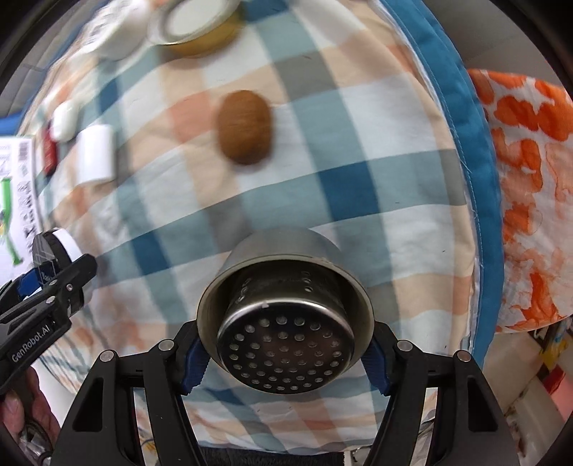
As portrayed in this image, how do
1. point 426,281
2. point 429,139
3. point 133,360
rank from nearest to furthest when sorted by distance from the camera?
1. point 133,360
2. point 429,139
3. point 426,281

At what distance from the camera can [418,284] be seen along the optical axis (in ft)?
0.371

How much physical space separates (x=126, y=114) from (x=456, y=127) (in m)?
0.210

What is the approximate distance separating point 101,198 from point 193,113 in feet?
0.338

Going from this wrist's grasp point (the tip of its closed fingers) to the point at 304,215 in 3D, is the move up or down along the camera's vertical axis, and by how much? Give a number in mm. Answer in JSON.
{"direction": "up", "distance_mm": 51}

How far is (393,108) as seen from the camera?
0.086m

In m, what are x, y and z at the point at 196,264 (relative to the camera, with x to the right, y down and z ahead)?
(-0.056, 0.013, 0.132)

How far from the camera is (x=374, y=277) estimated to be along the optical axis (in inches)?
4.65

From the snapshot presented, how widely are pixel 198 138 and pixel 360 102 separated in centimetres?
9.1

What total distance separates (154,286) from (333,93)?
17.0 cm

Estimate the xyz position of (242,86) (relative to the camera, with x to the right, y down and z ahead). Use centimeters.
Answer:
(-2.3, -8.6, 9.8)

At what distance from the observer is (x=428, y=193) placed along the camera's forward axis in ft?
0.315

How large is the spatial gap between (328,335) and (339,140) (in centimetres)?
8.9

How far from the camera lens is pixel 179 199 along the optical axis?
12.1 centimetres

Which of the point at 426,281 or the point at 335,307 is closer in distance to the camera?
the point at 335,307

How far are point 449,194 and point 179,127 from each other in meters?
0.159

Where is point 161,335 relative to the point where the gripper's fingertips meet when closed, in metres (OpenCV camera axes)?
(-0.105, 0.041, 0.024)

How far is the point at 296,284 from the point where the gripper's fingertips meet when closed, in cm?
6.1

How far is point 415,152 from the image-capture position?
0.092 m

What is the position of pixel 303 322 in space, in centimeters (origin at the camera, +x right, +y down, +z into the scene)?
(0.6, 2.5, 6.7)

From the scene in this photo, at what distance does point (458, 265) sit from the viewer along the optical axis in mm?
102

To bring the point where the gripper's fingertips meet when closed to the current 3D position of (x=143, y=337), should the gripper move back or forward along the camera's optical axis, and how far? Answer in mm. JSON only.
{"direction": "forward", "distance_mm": 29}

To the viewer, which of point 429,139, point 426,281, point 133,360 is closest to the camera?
point 133,360

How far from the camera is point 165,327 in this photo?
0.493 ft

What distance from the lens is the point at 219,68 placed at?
0.310ft

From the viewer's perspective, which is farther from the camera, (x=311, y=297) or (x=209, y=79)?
(x=209, y=79)

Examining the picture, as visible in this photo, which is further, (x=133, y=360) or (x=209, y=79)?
(x=209, y=79)
